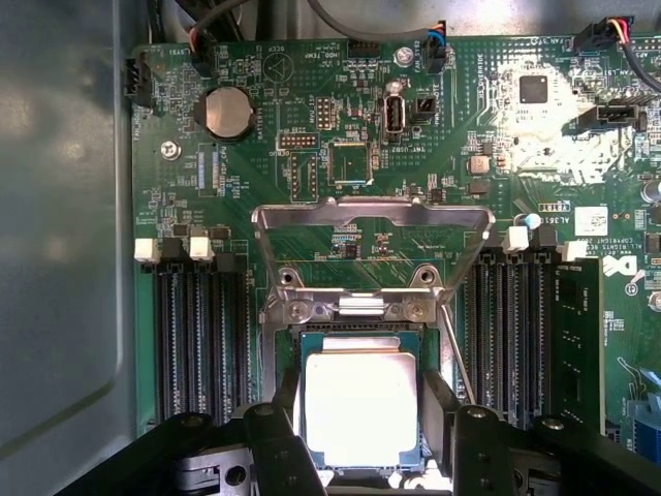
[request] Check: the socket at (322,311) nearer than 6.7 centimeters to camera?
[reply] Nope
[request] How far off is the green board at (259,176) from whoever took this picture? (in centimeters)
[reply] 16.6 centimeters
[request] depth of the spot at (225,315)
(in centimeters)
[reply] 16.4 centimeters
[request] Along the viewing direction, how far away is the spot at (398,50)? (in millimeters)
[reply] 163 millimeters
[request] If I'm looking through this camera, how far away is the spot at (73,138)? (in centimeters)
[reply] 13.5 centimeters
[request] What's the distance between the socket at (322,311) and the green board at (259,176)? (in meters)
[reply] 0.060 meters
